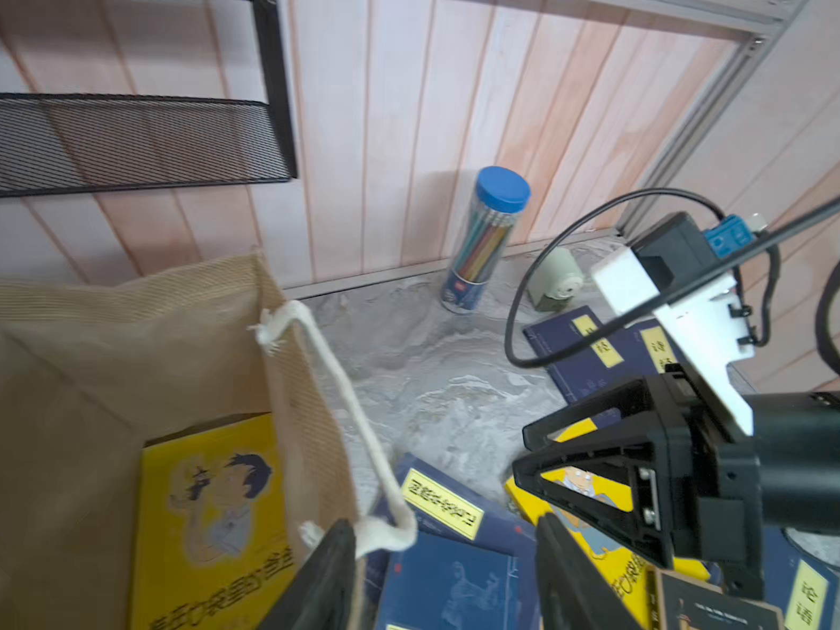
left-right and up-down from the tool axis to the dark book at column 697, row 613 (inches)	right: 10.3 and down: 12.9
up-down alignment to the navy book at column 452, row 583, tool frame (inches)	down: 10.7
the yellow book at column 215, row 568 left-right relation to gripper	left
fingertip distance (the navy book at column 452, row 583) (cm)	30.5
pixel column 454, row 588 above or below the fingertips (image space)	below
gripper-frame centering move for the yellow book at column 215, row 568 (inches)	left: 8.0 and down: 9.2
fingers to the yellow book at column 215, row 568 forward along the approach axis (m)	0.129
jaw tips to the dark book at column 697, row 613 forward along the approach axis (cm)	14.2
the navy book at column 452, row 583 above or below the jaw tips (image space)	below
